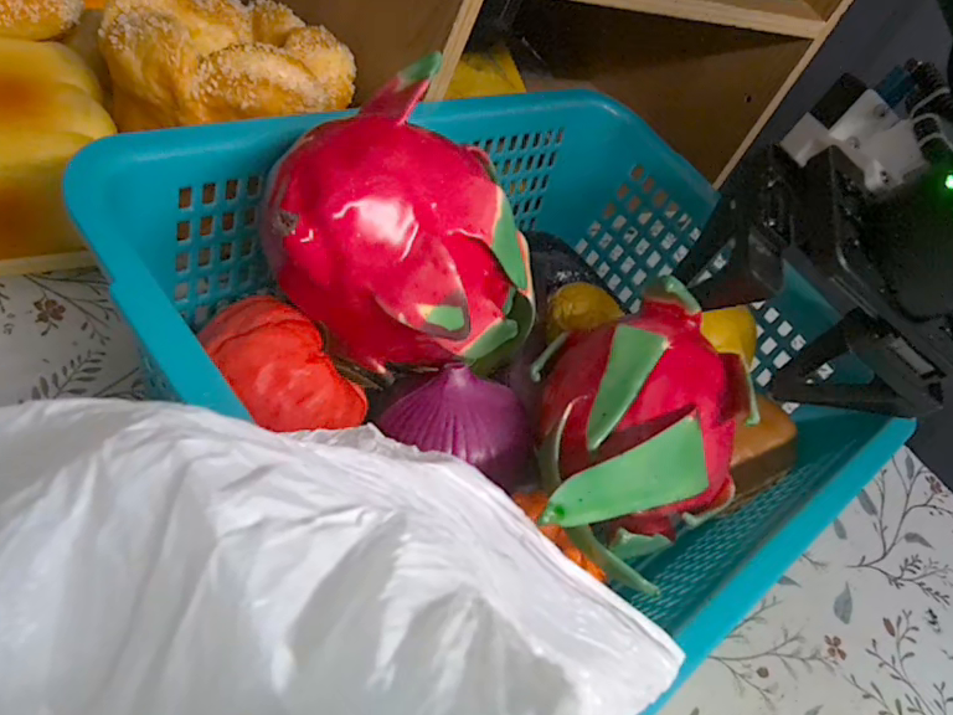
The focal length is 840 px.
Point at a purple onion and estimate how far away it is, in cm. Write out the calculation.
Position in the image: (458, 413)
Opposite edges: (406, 391), (531, 445)
Span in pixels = sqrt((531 - 406)**2 + (445 - 391)**2) = 136 px
True span ~ 6.1 cm
Depth = focal length * true span / span in pixels = 840 * 6.1 / 136 = 37.7 cm
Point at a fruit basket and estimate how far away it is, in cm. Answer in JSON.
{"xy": [160, 191], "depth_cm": 31.5}
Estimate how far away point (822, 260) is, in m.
0.35
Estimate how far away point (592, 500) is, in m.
0.33
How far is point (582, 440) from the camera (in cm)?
35.5
